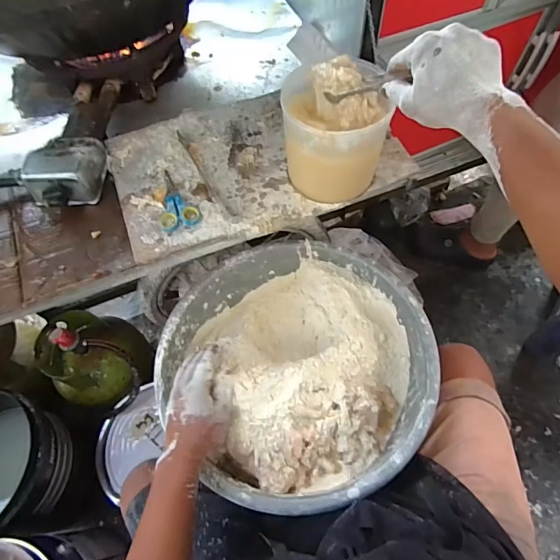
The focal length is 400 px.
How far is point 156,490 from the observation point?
0.492 meters

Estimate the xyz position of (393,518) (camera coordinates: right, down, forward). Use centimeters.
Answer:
(13.4, 28.1, 47.0)

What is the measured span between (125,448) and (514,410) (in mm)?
1063

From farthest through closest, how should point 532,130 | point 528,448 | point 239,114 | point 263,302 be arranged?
point 528,448 > point 263,302 > point 239,114 > point 532,130

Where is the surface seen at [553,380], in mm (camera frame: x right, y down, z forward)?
(764, 280, 1116)

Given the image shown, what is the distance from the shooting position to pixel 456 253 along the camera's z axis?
1318mm

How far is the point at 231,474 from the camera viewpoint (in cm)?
60.8

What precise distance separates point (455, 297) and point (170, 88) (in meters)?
1.052

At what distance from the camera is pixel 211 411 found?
537 millimetres

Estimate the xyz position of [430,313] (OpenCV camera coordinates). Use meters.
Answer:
(0.478, 0.107, 1.269)

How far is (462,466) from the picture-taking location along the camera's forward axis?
56.9 cm

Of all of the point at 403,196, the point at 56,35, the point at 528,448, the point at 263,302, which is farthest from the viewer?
the point at 403,196

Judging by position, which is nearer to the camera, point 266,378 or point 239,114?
point 266,378

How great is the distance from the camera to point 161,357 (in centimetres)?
64.6

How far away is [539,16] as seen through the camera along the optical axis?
33.72 inches

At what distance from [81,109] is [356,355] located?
0.642 m

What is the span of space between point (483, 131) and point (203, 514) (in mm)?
616

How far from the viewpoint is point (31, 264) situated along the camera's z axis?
0.620 meters

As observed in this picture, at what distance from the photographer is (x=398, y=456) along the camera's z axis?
53.2cm

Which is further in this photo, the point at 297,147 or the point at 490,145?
the point at 297,147

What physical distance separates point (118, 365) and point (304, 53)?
0.878 metres

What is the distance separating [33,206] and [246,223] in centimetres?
36.5
